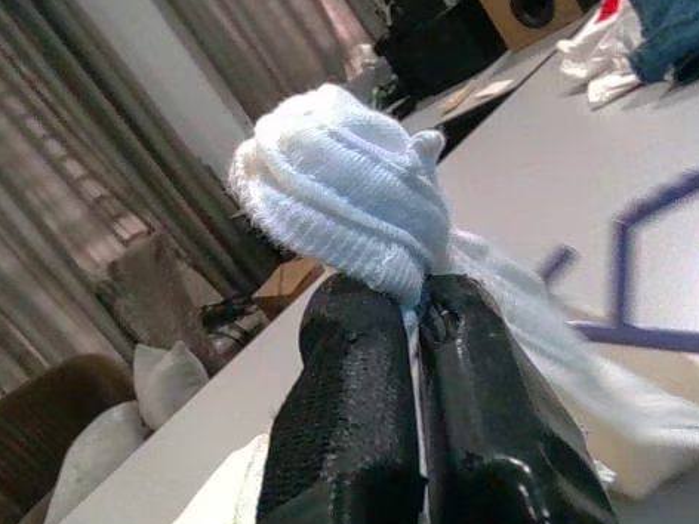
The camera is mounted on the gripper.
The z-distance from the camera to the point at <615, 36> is 69.9 cm.
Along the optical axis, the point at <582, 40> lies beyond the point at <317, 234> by 67.6 cm.
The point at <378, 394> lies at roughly 6.6 cm from the camera.
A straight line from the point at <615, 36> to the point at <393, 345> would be 74.9 cm long.
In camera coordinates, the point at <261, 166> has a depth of 9.0 cm.
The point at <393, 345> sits 7.6 cm from the camera.
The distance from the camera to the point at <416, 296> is 8.9 cm.
